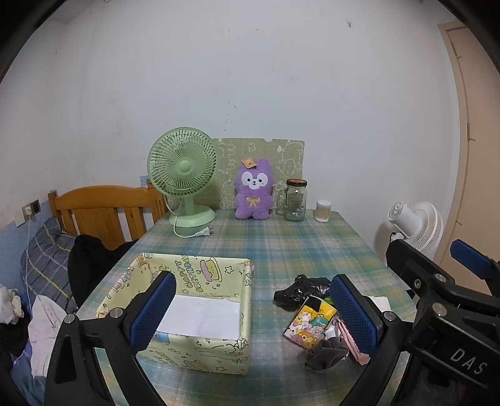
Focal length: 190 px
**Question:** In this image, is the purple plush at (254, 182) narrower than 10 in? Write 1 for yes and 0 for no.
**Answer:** 1

